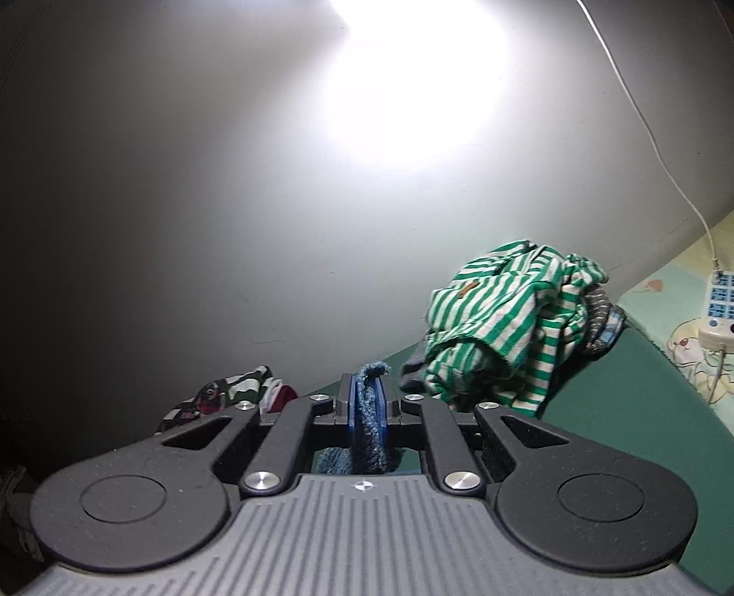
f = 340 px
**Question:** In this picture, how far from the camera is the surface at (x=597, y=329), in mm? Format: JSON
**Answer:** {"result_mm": 330}

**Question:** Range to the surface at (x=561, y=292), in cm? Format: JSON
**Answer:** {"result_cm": 34.2}

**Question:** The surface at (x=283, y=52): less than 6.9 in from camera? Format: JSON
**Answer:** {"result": false}

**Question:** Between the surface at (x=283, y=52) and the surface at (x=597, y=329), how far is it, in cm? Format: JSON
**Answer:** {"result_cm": 59.3}

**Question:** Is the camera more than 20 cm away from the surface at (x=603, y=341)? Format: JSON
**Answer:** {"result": true}

